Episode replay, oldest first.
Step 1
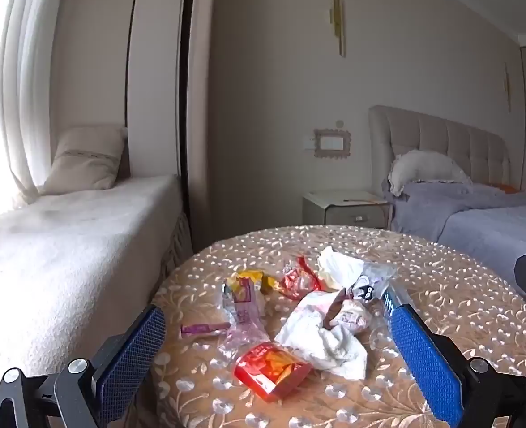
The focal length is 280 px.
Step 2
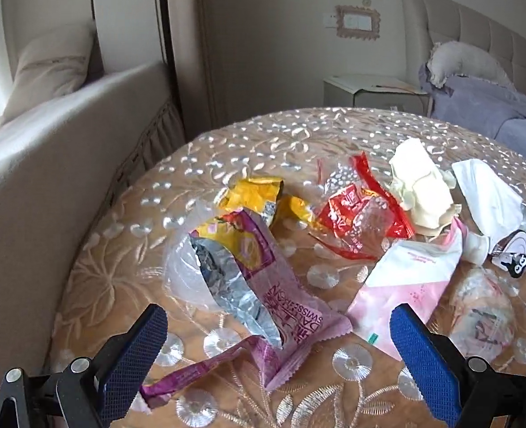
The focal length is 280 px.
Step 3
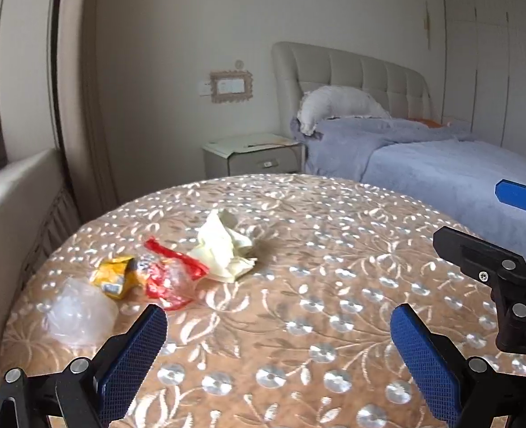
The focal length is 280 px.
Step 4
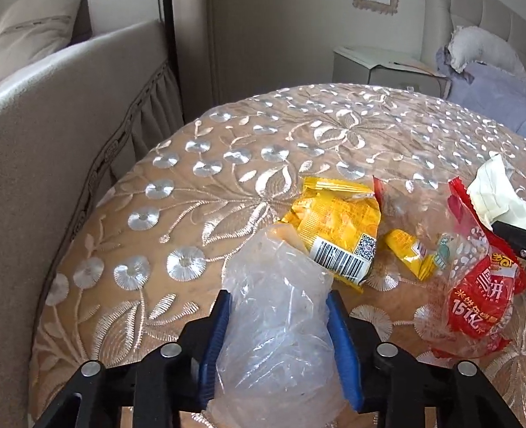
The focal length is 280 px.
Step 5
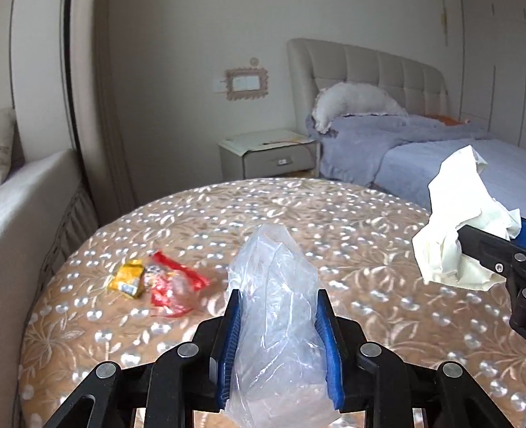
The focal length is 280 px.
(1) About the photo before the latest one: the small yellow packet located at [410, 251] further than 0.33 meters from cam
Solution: No.
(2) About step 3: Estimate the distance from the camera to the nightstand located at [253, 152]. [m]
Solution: Approx. 1.39 meters.
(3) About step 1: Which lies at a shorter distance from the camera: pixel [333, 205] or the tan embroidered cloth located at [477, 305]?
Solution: The tan embroidered cloth located at [477, 305].
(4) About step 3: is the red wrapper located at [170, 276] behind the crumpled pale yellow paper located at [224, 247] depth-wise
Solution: No.
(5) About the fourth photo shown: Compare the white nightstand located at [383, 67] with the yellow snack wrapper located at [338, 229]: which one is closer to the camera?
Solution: The yellow snack wrapper.
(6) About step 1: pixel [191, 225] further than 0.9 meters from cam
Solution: Yes.
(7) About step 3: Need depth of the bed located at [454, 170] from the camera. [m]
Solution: Approx. 0.91 meters.
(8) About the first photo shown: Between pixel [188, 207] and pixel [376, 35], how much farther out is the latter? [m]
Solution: Approx. 0.38 meters.
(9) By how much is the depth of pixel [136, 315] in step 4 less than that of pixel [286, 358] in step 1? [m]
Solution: 0.14 meters.
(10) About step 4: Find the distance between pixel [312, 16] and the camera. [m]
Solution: Approx. 1.06 meters.
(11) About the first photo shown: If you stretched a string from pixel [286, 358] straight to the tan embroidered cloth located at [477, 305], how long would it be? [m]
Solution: Approx. 0.40 meters.
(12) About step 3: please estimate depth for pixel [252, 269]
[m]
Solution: Approx. 0.34 meters.
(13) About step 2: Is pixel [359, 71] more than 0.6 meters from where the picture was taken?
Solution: Yes.
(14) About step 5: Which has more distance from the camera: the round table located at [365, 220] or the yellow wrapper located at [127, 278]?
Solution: The round table.
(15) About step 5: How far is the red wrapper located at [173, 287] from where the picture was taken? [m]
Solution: Approx. 0.30 meters.
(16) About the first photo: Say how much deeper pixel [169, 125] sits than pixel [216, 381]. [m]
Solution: Approx. 0.90 meters.
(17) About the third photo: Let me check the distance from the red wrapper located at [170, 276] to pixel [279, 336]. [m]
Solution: Approx. 0.13 meters.
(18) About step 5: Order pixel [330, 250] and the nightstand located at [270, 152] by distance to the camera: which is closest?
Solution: Pixel [330, 250].
